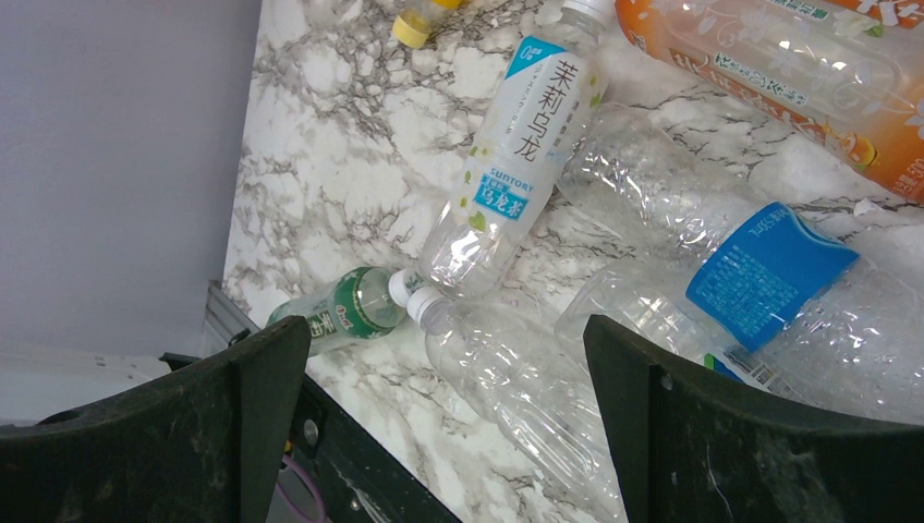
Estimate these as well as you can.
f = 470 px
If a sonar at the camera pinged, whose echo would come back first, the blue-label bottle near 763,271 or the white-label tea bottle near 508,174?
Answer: The blue-label bottle.
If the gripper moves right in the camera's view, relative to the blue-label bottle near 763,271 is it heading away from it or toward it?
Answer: Toward it.
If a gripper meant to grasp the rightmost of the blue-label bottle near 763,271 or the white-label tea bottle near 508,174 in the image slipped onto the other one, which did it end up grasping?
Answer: The white-label tea bottle.
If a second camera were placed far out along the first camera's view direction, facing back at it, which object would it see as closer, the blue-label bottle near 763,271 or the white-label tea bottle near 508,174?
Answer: The white-label tea bottle.
